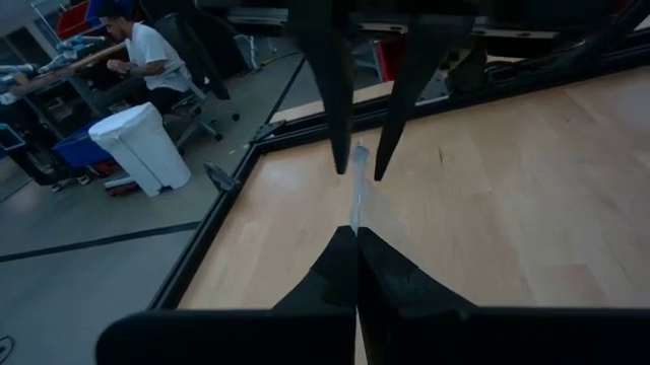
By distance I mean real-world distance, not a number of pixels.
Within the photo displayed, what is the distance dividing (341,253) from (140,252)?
2242mm

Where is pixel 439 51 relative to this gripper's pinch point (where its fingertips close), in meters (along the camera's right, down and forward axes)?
(0.040, -0.079, 0.035)

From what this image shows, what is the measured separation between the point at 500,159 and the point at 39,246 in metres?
3.279

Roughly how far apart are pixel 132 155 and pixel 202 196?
1.943ft

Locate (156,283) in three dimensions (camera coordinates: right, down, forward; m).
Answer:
(-0.884, 0.509, 1.695)

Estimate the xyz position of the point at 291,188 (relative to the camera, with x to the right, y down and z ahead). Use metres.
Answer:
(-0.051, 0.004, 0.477)

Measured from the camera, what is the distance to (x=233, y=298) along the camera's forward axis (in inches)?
13.62

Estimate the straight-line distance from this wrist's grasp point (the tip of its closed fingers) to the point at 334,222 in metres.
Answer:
0.278

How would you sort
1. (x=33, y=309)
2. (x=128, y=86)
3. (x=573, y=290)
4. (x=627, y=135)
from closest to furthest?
1. (x=573, y=290)
2. (x=627, y=135)
3. (x=33, y=309)
4. (x=128, y=86)

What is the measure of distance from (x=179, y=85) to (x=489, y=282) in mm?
2989

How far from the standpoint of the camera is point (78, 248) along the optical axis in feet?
7.464

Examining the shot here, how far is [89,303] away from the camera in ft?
5.734

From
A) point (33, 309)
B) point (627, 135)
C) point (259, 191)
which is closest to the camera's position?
point (627, 135)

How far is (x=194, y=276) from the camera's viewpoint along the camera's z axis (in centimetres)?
39.6

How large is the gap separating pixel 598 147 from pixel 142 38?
2987mm

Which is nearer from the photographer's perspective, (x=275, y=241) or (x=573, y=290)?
(x=573, y=290)

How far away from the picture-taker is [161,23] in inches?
107.69

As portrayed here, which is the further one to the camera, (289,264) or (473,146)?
(473,146)

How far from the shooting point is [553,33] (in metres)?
0.130

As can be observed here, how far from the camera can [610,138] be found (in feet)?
1.124

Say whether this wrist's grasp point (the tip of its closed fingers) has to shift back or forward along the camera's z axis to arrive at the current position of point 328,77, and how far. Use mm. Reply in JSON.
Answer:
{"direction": "forward", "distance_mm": 54}

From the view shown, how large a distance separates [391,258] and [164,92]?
3127 mm

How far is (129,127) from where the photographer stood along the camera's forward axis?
86.11 inches

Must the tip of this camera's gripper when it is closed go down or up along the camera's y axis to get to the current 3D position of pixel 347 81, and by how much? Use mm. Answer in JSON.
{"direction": "up", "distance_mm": 71}

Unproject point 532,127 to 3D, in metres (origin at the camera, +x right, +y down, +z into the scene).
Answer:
(0.252, -0.072, 0.400)

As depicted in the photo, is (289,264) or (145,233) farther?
(145,233)

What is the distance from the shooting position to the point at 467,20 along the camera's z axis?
14.9 centimetres
